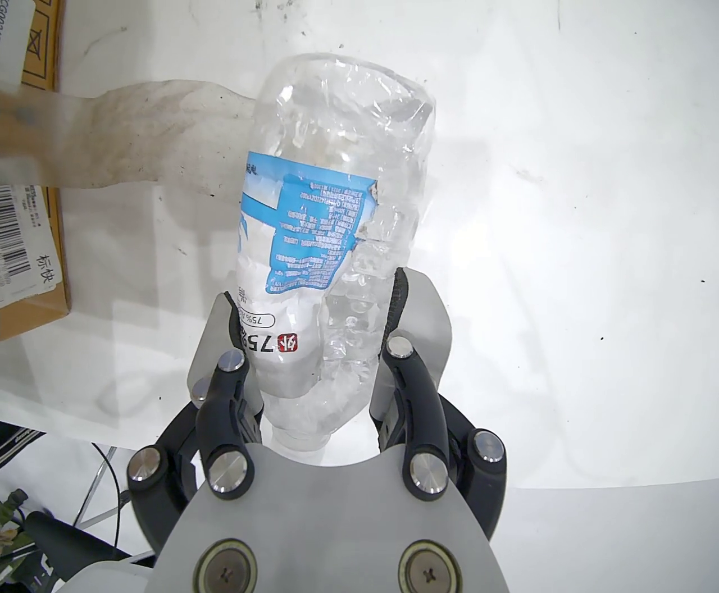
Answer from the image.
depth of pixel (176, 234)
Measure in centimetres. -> Approximately 15.8 cm.
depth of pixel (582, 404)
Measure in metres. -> Around 0.162 m.
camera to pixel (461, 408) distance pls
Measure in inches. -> Maybe 6.7 in.
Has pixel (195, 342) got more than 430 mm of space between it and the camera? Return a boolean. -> false
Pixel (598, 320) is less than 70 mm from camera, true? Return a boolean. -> false
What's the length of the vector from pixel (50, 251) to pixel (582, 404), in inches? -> That's roughly 13.8 in.
